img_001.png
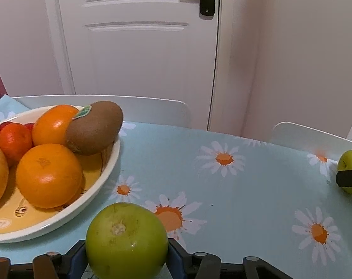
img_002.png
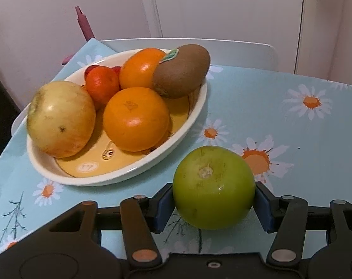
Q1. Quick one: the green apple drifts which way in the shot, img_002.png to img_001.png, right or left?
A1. left

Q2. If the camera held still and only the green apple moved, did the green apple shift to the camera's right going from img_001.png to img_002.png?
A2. yes

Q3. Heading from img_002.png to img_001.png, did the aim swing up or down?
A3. up

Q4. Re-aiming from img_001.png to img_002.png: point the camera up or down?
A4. down

